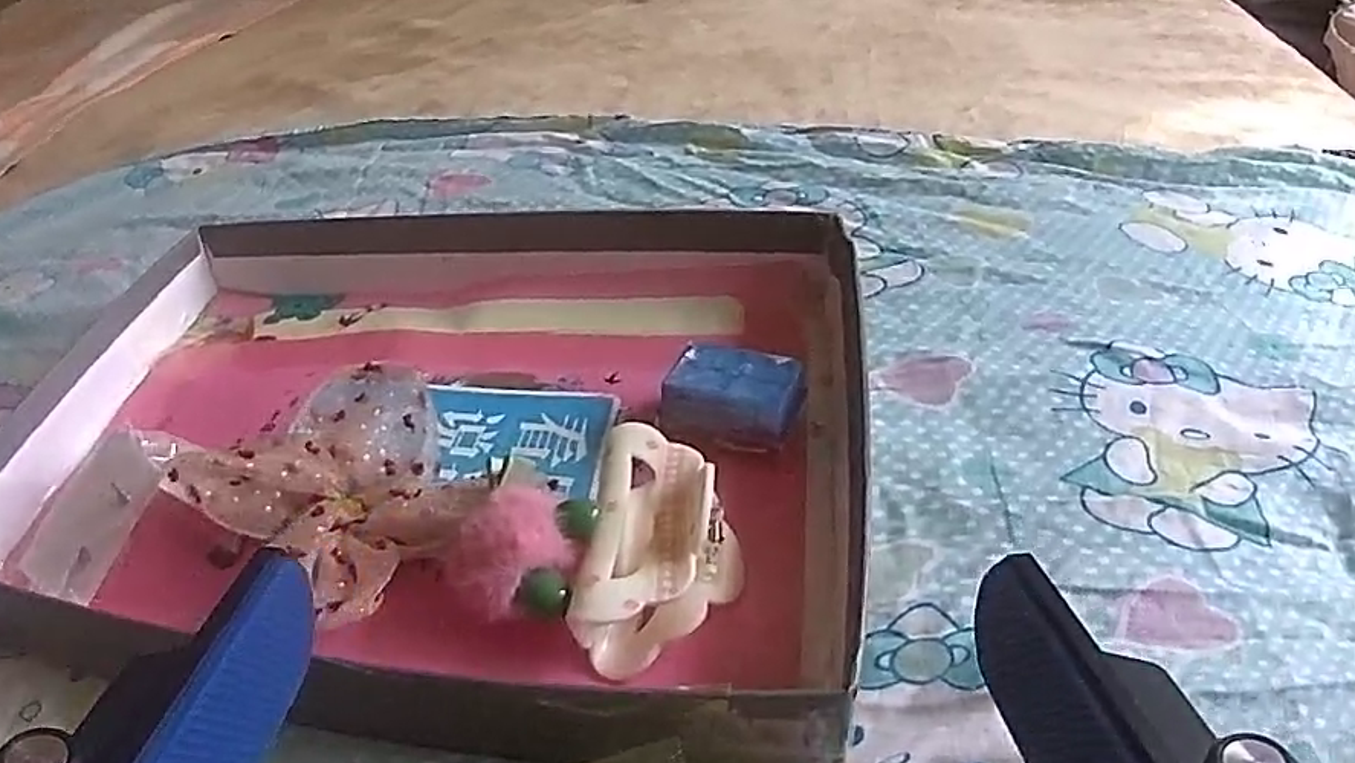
Query: When the box located at (x=240, y=309) is moved to the bed cover located at (x=1343, y=461), is the motion up or down in the image?
[A] up [B] down
Result: [B] down
Query: Depth check: is the bed cover located at (x=1343, y=461) closer to or farther from the camera than the box located at (x=240, y=309) is? Pick closer or farther.
[A] closer [B] farther
Result: [A] closer
Query: Pick right or left: where is the blue block located at (x=732, y=398) relative to the box located at (x=240, y=309) in the photo?
[A] left [B] right
Result: [B] right
Query: Would a finger opening of 2 cm be wide enough for the blue block located at (x=732, y=398)?
[A] No [B] Yes
Result: [A] No
Query: Which horizontal direction in the frame leads the bed cover located at (x=1343, y=461) to the box located at (x=240, y=309)?
[A] left [B] right
Result: [A] left
